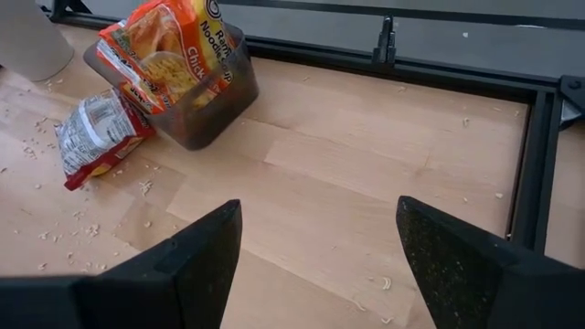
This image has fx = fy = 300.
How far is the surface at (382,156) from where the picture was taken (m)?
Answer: about 0.304m
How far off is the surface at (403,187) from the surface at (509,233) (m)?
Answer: about 0.090m
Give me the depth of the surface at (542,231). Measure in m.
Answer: about 0.222m
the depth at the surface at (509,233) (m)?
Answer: about 0.242m
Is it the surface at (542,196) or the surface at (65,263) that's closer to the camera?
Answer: the surface at (542,196)
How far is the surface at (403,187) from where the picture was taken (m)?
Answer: about 0.283m
